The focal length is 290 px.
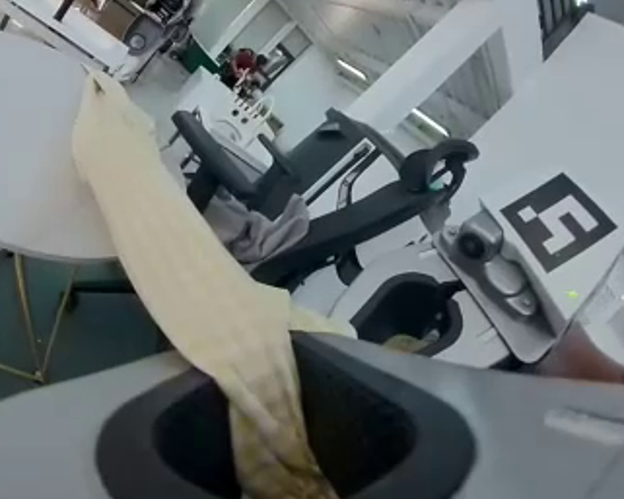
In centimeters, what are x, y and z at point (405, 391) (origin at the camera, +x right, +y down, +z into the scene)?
(2.5, 3.8, 7.8)

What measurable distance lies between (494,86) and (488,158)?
81.1 cm

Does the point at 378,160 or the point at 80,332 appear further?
the point at 378,160

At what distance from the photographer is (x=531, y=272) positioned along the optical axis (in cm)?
15.5

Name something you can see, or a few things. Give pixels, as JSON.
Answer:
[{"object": "pants", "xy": [218, 303]}]

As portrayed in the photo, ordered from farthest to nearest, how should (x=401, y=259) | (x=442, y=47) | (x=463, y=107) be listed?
(x=463, y=107), (x=442, y=47), (x=401, y=259)

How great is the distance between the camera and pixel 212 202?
722mm

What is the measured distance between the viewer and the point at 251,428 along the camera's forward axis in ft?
0.334

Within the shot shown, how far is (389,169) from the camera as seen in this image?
1071mm

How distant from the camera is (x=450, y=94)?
353.3cm

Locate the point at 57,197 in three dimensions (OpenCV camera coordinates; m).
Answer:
(-0.268, -0.045, 0.238)

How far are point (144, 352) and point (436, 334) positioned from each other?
1017 mm

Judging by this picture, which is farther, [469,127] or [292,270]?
[469,127]

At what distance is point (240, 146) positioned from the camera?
5.204ft

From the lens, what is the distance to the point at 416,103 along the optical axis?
177.3cm

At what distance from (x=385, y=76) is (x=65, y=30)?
187.9cm

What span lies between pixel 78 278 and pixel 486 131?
285.4 cm

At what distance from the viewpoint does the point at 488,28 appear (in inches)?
59.74
